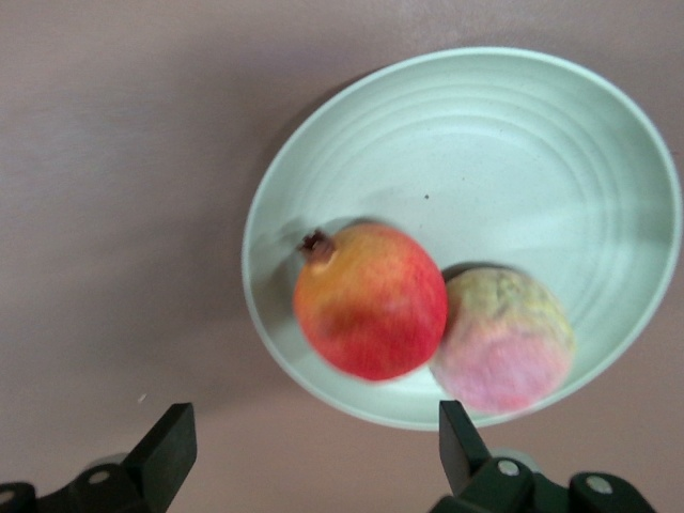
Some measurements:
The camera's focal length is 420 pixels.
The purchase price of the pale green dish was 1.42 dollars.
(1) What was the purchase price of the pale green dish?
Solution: The purchase price of the pale green dish was 1.42 dollars.
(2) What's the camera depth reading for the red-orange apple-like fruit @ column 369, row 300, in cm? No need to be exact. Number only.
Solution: 19
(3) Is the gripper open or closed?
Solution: The gripper is open.
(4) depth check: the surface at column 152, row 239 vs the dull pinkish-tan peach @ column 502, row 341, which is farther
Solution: surface at column 152, row 239
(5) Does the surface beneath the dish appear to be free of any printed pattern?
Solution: Yes, the surface appears plain.
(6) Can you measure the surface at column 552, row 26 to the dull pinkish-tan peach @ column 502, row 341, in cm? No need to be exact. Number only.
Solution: 15
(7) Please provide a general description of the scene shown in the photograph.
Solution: A pale green dish rests on a plain brownish-pink surface and holds two round fruits. One is red-orange with a crown-like stem end, resembling a pomegranate, and the other is mottled pink and yellow-green. Two black gripper fingers are visible along the lower edge of the view.
